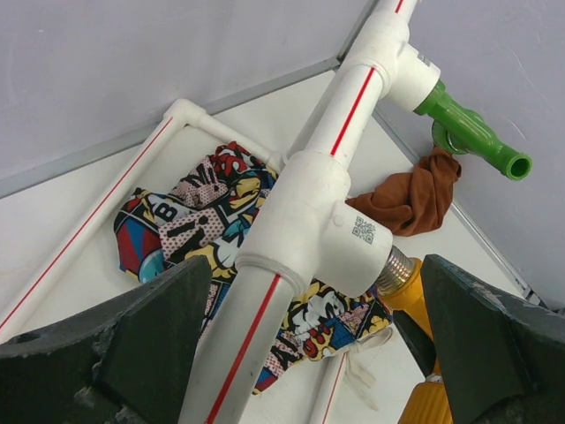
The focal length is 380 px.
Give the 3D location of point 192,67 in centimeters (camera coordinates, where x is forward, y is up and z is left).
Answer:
(57.4, 21.2, 13.1)

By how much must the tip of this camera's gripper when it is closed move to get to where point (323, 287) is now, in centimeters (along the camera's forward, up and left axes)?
(37.5, -8.5, -4.5)

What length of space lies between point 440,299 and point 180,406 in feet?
0.291

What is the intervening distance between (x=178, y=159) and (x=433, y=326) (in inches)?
20.47

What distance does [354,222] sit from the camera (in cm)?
16.7

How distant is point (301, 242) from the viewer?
15.6 cm

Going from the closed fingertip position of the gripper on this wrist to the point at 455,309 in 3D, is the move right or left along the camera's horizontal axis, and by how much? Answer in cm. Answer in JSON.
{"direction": "right", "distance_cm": 3.8}

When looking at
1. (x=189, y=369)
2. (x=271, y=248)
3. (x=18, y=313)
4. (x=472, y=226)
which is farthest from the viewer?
(x=472, y=226)

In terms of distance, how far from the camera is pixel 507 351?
0.254 ft

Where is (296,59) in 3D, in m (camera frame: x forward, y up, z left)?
(0.741, 0.296, -0.028)

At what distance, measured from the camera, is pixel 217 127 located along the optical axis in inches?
24.14

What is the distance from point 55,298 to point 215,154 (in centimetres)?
27.7

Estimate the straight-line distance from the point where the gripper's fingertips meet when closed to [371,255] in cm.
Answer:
3.0

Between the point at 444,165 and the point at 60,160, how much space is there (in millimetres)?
650

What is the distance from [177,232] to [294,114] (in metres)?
0.335

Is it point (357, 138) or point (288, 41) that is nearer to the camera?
point (357, 138)

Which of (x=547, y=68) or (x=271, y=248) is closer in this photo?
(x=271, y=248)

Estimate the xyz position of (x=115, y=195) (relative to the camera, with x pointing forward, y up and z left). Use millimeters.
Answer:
(514, 21, 214)

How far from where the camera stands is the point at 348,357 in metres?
0.526

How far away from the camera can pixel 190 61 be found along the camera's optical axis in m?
0.558

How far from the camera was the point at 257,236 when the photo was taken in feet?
0.521

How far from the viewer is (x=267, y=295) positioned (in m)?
0.147

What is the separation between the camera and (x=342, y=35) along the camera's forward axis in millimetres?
781

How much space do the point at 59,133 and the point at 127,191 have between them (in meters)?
0.109

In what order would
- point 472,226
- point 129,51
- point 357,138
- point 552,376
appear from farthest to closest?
point 472,226, point 129,51, point 357,138, point 552,376

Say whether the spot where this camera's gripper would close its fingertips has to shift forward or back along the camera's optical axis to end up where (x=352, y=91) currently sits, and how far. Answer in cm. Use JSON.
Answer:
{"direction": "forward", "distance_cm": 6.4}
